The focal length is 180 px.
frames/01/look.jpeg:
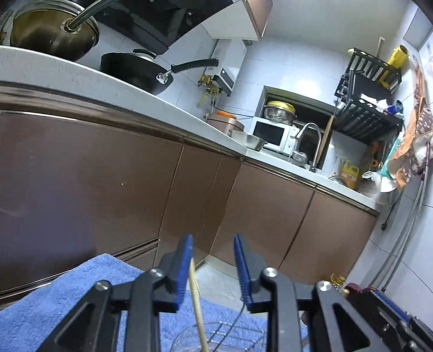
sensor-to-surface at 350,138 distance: 1.22 m.
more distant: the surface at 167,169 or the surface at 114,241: The surface at 167,169.
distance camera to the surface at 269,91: 1.61 m.
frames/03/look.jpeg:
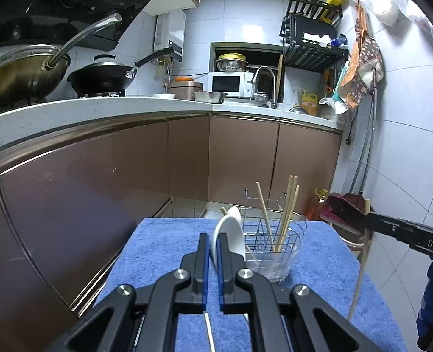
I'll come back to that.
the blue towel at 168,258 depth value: 0.37 m.
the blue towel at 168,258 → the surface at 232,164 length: 0.95 m.
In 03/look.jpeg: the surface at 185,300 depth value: 0.06 m.
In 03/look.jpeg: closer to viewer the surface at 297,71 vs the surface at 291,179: The surface at 291,179.
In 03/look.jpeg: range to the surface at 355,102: 0.70 m.
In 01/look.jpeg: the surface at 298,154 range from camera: 1.36 m.
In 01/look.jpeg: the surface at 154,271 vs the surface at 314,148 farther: The surface at 314,148.
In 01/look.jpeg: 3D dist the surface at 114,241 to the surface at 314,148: 1.47 m.
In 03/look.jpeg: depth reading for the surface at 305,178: 1.16 m.
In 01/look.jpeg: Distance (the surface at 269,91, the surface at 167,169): 1.54 m.
